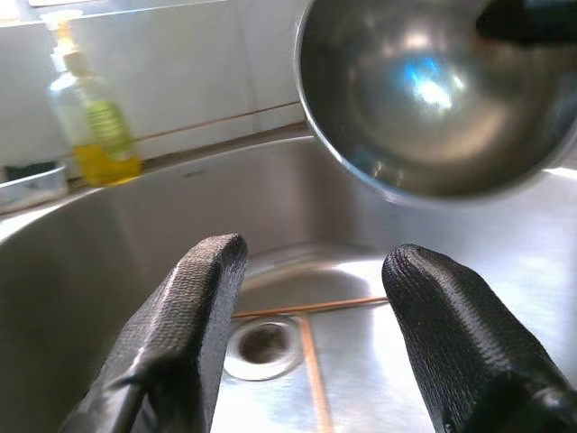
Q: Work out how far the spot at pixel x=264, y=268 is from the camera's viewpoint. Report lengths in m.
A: 0.541 m
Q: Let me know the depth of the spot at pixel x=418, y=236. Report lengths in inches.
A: 17.0 in
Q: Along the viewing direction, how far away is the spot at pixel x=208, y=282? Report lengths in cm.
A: 7.0 cm
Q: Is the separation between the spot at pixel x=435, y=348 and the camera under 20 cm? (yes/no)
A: yes
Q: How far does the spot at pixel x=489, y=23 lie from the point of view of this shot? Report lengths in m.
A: 0.182 m
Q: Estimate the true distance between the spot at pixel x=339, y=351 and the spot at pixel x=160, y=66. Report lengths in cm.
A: 41.7 cm
